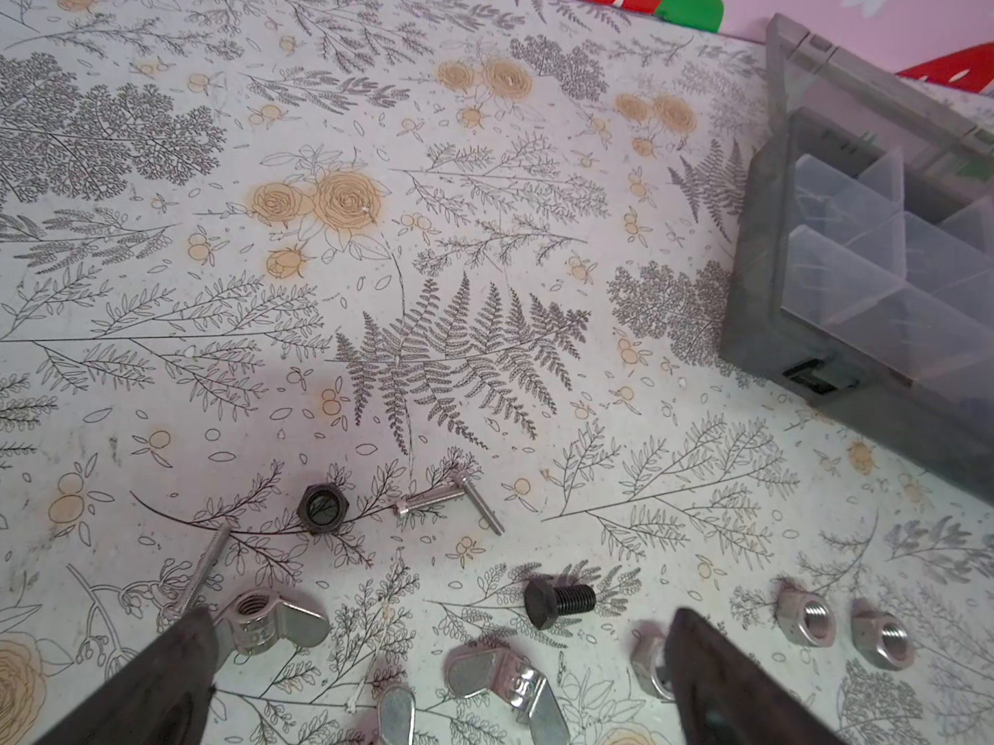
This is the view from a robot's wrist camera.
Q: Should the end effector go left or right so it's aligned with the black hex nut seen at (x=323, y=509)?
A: Left.
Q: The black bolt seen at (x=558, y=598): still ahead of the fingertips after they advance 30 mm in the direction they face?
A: Yep.
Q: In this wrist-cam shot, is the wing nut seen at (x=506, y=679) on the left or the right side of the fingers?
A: Right.
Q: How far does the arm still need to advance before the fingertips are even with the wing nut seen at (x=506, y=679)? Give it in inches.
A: Around 2.2 in.
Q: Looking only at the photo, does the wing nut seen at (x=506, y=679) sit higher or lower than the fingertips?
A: Lower.
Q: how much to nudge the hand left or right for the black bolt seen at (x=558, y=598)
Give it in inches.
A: Right: 2.0 in.
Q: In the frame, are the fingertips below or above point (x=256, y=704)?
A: Above.
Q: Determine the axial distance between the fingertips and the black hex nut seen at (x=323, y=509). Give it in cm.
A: Around 10.1 cm.
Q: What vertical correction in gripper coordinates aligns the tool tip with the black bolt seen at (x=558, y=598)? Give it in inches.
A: Down: 3.8 in.
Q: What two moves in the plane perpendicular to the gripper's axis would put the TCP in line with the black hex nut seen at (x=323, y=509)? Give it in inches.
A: Left: 2.3 in / down: 2.5 in.
